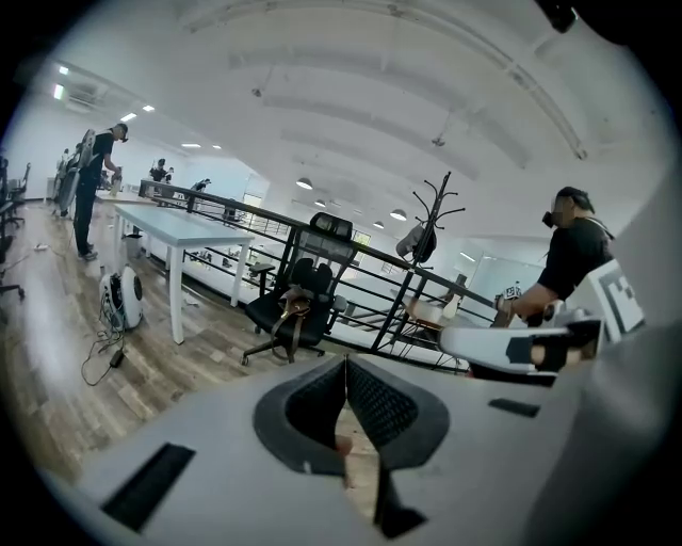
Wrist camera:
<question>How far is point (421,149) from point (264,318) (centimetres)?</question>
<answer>426.7 cm</answer>
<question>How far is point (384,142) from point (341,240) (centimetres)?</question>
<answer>348.6 cm</answer>
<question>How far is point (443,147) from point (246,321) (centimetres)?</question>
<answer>450.4 cm</answer>
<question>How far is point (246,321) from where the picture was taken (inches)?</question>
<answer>52.8 in</answer>
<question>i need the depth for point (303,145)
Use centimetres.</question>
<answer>392.2 cm</answer>
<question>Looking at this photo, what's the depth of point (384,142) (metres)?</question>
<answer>3.089 m</answer>
